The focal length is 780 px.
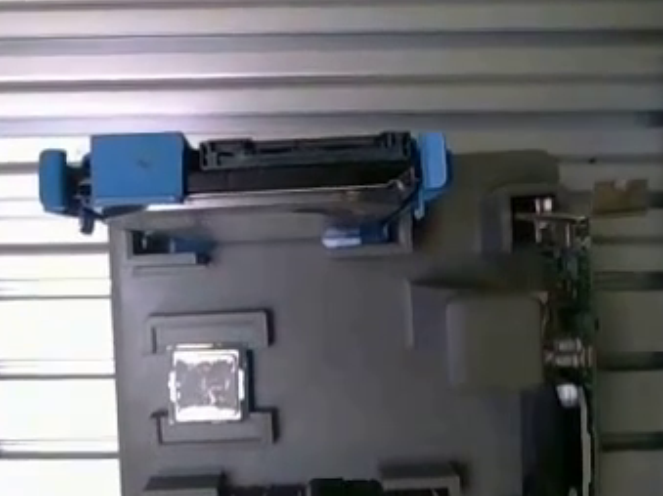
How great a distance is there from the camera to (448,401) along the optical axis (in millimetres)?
369

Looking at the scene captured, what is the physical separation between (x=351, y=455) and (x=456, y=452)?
50mm

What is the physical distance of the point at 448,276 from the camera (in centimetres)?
37.1

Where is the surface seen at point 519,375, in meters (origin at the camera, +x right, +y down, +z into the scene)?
(0.056, 0.039, 0.234)

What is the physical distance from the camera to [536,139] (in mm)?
382

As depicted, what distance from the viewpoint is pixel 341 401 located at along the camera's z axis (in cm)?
36.7

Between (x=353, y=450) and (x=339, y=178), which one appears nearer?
(x=339, y=178)

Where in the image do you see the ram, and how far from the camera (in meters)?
[268, 495], 0.361 meters

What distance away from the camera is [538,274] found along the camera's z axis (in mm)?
371

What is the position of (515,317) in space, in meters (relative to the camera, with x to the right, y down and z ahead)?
(0.055, 0.021, 0.234)

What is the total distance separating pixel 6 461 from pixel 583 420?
10.53 inches

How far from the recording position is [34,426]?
36.8 centimetres

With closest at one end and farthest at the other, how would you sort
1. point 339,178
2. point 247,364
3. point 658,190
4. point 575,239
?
point 339,178 < point 575,239 < point 247,364 < point 658,190

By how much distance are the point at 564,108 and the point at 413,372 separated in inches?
5.81

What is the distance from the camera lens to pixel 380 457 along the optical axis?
36.7cm

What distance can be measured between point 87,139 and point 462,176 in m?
0.18

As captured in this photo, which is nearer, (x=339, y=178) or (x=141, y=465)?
(x=339, y=178)

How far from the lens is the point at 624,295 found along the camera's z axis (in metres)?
0.38
